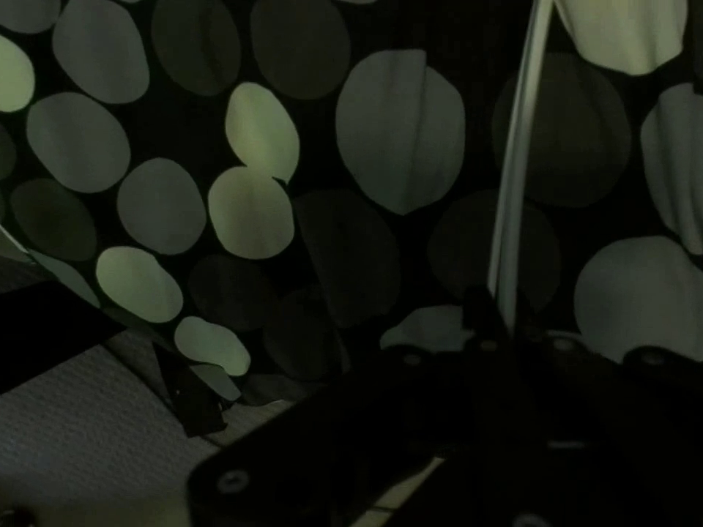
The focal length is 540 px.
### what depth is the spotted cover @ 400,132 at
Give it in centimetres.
About 29.2 centimetres.

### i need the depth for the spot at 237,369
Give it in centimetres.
About 38.1 centimetres.

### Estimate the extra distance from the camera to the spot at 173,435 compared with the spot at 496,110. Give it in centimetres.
About 90.1 centimetres.

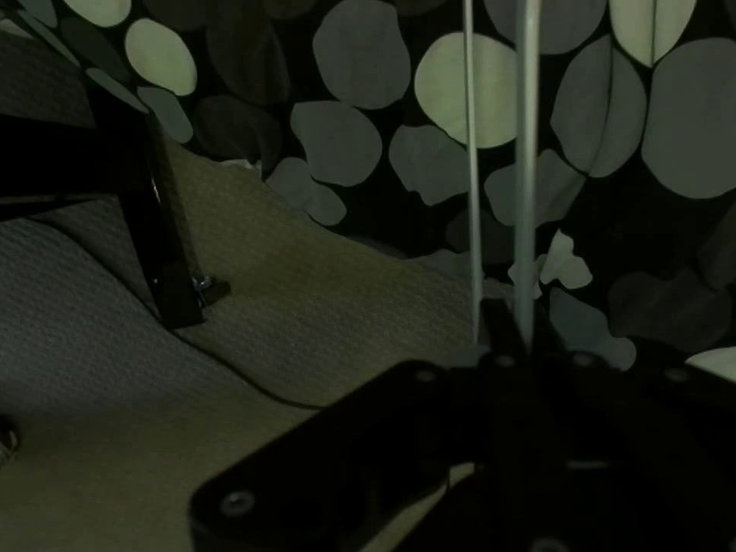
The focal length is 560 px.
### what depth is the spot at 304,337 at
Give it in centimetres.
About 121.5 centimetres.

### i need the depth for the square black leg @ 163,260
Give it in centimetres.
About 108.7 centimetres.

